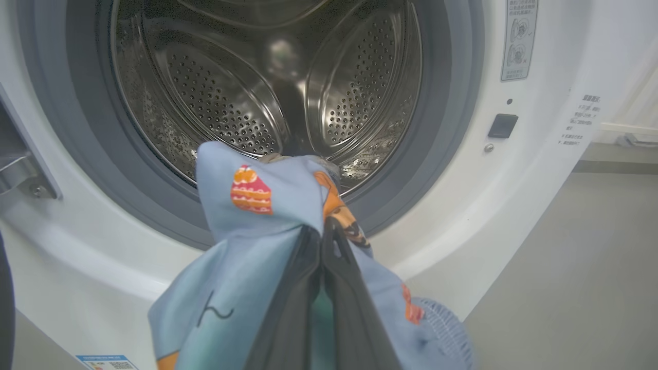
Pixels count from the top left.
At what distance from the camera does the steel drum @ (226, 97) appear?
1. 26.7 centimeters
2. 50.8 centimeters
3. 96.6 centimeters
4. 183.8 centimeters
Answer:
2
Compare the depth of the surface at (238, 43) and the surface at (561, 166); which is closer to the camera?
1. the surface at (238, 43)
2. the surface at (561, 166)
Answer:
2
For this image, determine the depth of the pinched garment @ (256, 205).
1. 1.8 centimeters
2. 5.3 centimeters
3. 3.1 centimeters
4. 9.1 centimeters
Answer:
4
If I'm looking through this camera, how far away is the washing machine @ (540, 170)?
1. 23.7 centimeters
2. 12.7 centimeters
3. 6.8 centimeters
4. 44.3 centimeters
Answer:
1
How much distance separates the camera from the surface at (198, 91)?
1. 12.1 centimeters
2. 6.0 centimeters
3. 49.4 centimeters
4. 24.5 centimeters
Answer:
3
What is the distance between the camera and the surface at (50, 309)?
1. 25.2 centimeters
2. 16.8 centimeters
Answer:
1
